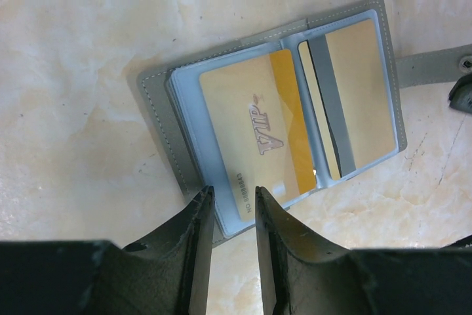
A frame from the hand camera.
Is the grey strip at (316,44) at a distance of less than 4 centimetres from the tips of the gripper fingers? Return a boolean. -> false
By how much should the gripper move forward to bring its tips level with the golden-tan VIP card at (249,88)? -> 4.1 centimetres
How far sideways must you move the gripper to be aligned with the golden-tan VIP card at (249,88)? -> right: 0.8 centimetres
